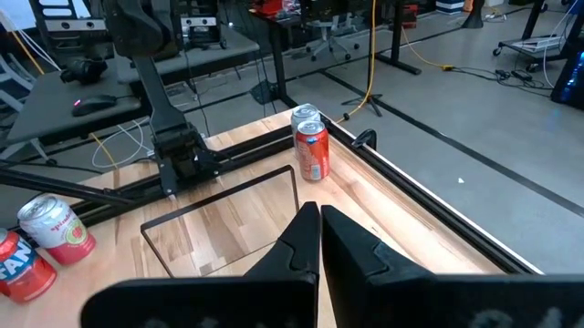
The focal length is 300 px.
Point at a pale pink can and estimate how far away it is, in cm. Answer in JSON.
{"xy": [56, 226], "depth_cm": 48.3}
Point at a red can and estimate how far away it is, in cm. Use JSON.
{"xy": [19, 267], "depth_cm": 44.8}
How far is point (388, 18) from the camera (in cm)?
388.1
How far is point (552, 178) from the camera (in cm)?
174.9
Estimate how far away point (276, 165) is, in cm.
70.7
